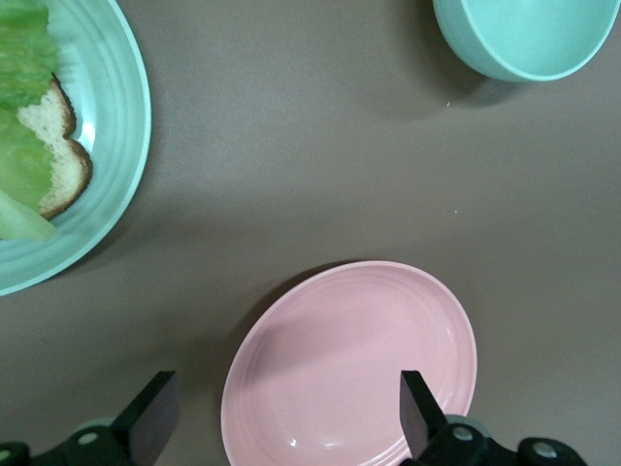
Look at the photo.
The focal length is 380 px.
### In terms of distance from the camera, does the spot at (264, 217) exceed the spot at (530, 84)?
nope

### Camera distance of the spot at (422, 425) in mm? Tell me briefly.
The camera is 116 millimeters from the spot at (422, 425).

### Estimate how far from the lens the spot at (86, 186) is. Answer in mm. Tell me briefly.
Close to 209 millimeters.

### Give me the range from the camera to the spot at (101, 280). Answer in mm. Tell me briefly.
Maybe 224 millimeters.

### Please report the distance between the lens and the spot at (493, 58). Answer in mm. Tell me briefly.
Roughly 221 millimeters.

